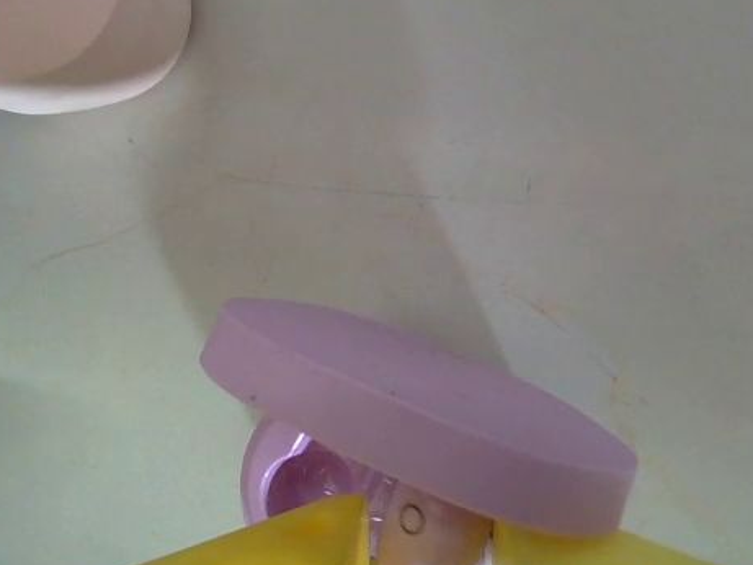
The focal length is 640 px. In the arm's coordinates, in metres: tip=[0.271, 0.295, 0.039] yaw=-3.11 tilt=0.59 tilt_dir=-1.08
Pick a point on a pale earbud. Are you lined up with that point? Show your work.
Pale earbud: pixel (423, 549)
Spot straight below the gripper: (432, 528)
Offset right in the image ≈ 0.002 m
Offset up in the image ≈ 0.000 m
Image right, in the arm's axes = (cos(yaw), sin(yaw)) = (cos(-3.11), sin(-3.11)) = (-1.000, -0.032)
Image up, in the arm's axes = (-sin(yaw), cos(yaw)) = (0.032, -1.000)
Move = offset right × image right + offset up × image up = 0.002 × (-1.000, -0.032) + 0.000 × (0.032, -1.000) = (-0.002, 0.000) m
Goal = tip + move = (0.271, 0.295) + (-0.002, 0.000) = (0.269, 0.295) m
Distance to move = √((-0.002)² + 0.000²) = 0.002 m
Lined up (within 0.02 m)? 0.002 < 0.02, so yes
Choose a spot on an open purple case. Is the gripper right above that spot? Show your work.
Open purple case: pixel (443, 464)
Spot straight below the gripper: (432, 528)
Offset right in the image ≈ 0.008 m
Offset up in the image ≈ 0.015 m
Image right, in the arm's axes = (cos(yaw), sin(yaw)) = (cos(-3.11), sin(-3.11)) = (-1.000, -0.032)
Image up, in the arm's axes = (-sin(yaw), cos(yaw)) = (0.032, -1.000)
Move = offset right × image right + offset up × image up = 0.008 × (-1.000, -0.032) + 0.015 × (0.032, -1.000) = (-0.008, -0.015) m
Goal = tip + move = (0.271, 0.295) + (-0.008, -0.015) = (0.263, 0.280) m
Distance to move = √((-0.008)² + (-0.015)²) = 0.017 m
Lined up (within 0.02 m)? 0.017 < 0.02, so yes
